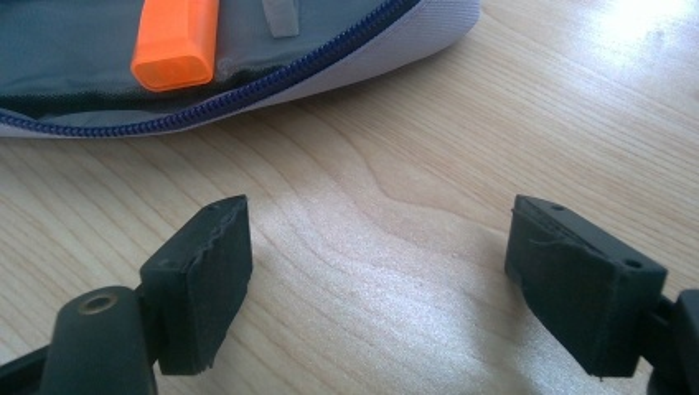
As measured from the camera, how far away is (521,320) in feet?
0.316

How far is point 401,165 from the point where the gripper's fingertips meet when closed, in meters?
0.021

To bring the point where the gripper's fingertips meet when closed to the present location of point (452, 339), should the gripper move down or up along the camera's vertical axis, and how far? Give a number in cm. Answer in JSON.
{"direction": "down", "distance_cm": 3.1}

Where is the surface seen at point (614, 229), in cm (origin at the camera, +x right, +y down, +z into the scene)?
(8.1, 1.0, 10.9)

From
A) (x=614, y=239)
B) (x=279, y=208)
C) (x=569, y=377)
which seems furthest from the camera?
(x=279, y=208)

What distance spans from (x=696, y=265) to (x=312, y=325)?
0.112 metres

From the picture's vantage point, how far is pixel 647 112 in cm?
13.2

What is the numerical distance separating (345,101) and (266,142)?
0.111 ft

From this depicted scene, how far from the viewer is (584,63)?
145mm

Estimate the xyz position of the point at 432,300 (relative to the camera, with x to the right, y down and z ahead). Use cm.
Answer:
(2.3, 2.9, 9.9)

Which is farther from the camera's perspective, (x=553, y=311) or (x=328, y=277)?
(x=328, y=277)

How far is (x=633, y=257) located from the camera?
0.061 meters

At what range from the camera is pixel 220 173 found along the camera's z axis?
0.120m

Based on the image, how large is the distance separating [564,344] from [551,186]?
6.1 centimetres

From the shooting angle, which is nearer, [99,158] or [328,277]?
[328,277]

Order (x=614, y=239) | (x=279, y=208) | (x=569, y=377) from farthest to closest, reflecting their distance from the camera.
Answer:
(x=279, y=208)
(x=569, y=377)
(x=614, y=239)

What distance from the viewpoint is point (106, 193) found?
0.116 meters

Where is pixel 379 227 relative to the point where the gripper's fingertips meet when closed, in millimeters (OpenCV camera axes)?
(1, 3, -2)

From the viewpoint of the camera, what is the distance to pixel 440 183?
118 mm

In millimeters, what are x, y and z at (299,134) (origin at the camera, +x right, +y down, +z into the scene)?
(-18, -22, 128)

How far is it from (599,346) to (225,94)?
102 mm

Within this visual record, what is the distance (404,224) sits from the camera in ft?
0.362

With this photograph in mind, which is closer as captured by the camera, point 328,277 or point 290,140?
point 328,277

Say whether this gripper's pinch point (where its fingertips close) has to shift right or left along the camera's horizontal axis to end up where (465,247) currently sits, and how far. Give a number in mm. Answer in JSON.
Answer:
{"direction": "right", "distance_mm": 26}

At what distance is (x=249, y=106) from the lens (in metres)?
0.102

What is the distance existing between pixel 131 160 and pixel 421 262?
0.337ft

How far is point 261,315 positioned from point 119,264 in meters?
0.046
